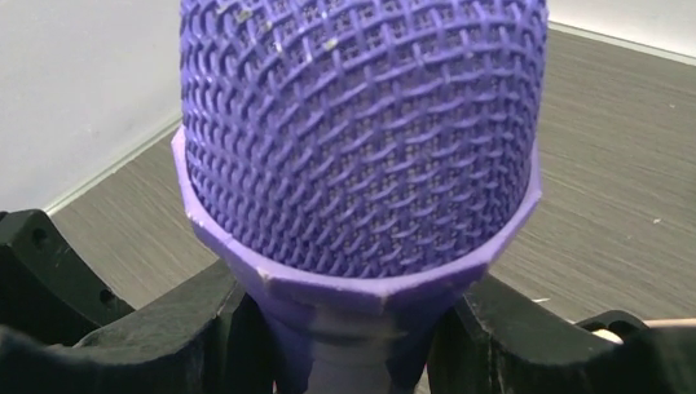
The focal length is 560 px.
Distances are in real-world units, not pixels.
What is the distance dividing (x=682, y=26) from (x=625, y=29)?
0.191ft

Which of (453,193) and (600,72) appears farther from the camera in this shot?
(600,72)

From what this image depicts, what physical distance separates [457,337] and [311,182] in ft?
0.146

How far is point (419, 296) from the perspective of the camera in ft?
0.266

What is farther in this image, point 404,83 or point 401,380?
point 401,380

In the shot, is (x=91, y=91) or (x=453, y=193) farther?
(x=91, y=91)

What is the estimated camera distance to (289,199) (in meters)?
0.073

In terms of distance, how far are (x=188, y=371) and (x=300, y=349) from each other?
1.06 inches

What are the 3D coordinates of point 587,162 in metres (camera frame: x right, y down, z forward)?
(0.196, -0.029, 0.450)

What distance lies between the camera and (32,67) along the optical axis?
22.88 inches

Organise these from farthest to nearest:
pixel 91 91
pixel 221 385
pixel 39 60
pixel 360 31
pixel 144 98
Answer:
1. pixel 144 98
2. pixel 91 91
3. pixel 39 60
4. pixel 221 385
5. pixel 360 31

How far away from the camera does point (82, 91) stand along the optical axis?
0.628m

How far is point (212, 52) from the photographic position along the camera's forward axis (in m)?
0.068

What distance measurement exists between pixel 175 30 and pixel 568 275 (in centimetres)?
53.1

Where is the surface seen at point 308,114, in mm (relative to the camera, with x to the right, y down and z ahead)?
(-5, -10, 66)

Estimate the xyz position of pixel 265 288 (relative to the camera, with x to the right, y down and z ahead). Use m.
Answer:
(-0.012, 0.013, 0.081)

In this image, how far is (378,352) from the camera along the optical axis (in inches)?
3.81

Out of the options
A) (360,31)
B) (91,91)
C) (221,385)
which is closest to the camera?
(360,31)

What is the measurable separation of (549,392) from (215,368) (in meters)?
0.051

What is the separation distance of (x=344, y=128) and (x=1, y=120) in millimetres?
631

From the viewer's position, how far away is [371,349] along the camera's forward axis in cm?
9.6

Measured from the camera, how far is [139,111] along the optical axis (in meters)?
0.690

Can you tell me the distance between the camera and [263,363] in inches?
4.59
